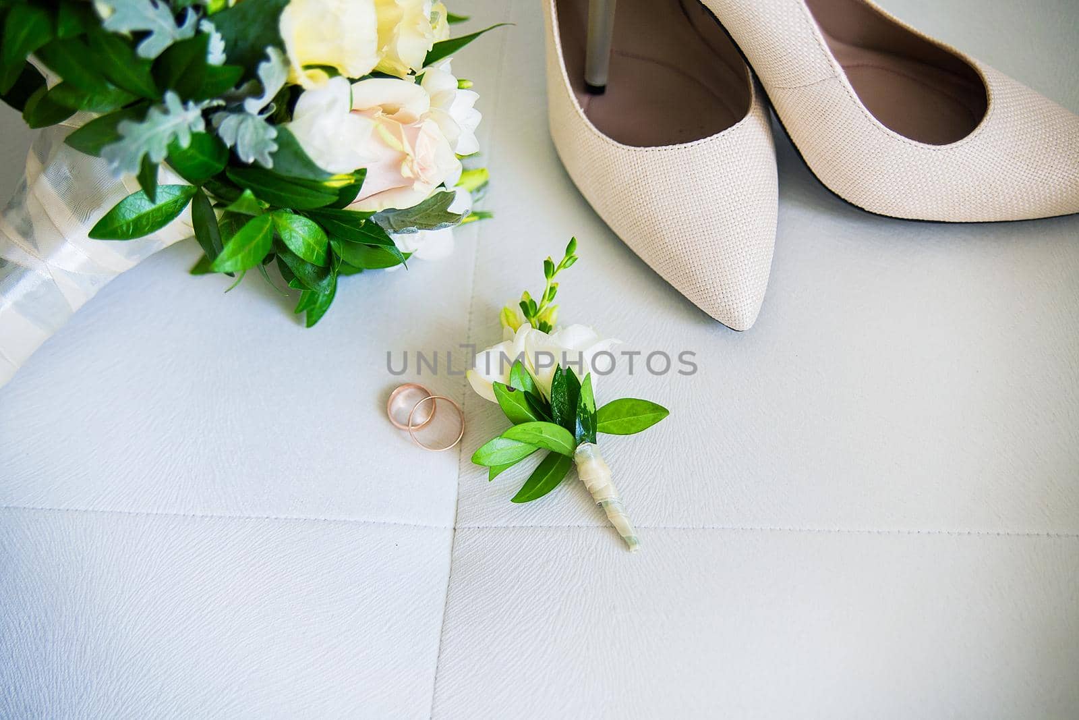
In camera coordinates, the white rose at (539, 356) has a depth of 0.344 m.
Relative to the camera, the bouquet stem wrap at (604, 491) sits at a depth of 0.340 m.
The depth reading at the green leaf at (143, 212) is 0.308 m.
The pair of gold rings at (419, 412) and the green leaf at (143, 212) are 0.127 m apart.
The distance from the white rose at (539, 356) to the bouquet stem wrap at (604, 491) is 0.055 m.
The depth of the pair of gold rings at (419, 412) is 0.375 m.
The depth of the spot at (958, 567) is 0.338 m.
